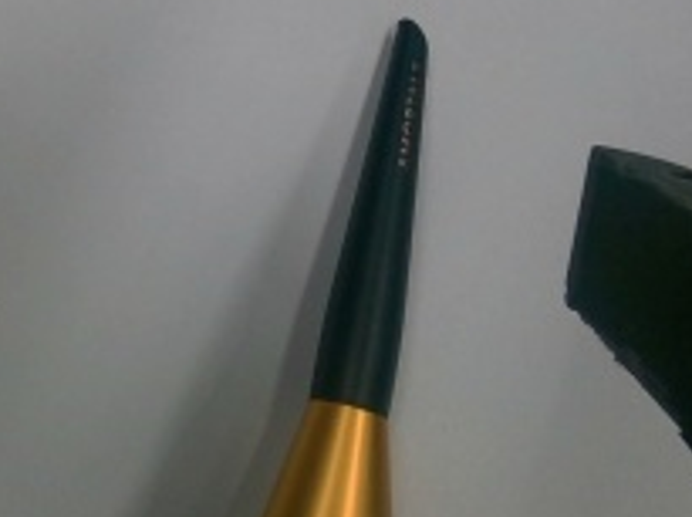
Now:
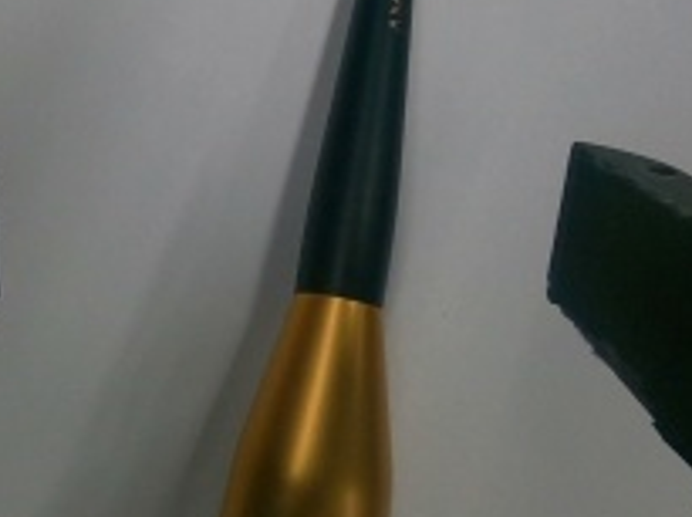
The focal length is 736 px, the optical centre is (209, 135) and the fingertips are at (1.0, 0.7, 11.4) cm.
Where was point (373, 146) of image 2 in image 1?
[382, 272]
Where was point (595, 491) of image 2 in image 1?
out of view
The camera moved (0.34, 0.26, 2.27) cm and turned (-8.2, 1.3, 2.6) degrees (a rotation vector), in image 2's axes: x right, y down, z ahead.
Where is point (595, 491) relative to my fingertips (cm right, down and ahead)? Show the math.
Same point in image 1: out of view, so can't triangulate
Depth ≈ 14.1 cm
Right of the camera = (x - centre x) × depth / focal length = (595 - 209) × 14.1 / 736 = 7.4 cm
Down from the camera = (y - centre y) × depth / focal length = (491 - 135) × 14.1 / 736 = 6.8 cm
From the fingertips = (right, down, depth) - fingertips = (7.4, 6.8, 14.1) - (1.0, 0.7, 11.4) = (6.4, 6.1, 2.7) cm
Between the fingers? no
